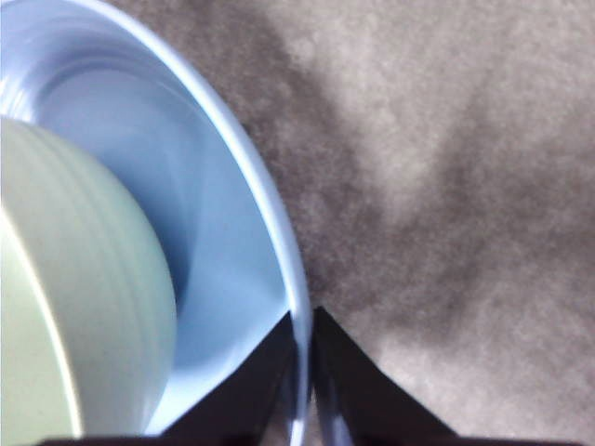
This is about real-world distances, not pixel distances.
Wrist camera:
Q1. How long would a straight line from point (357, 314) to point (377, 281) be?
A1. Looks like 0.013 m.

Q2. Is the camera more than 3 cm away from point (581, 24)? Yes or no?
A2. yes

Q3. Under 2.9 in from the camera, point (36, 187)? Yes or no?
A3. no

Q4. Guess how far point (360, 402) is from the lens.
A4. About 0.075 m from the camera.

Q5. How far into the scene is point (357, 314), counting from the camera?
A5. Point (357, 314) sits about 0.121 m away.

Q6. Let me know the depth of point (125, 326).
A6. Depth: 0.101 m.

